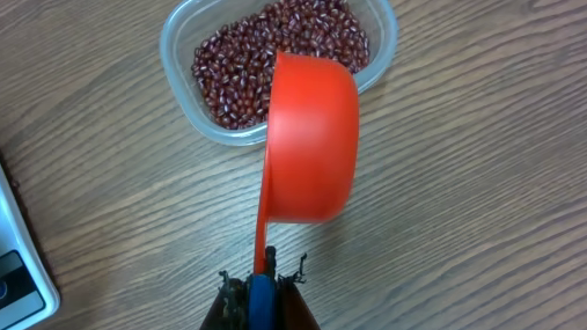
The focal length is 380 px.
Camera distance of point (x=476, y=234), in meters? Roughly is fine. 0.32 m
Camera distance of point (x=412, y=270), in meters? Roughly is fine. 0.31 m
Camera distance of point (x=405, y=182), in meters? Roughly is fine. 0.32 m
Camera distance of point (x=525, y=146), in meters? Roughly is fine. 0.32 m
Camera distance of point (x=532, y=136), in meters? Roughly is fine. 0.32 m
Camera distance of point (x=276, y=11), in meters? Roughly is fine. 0.30 m
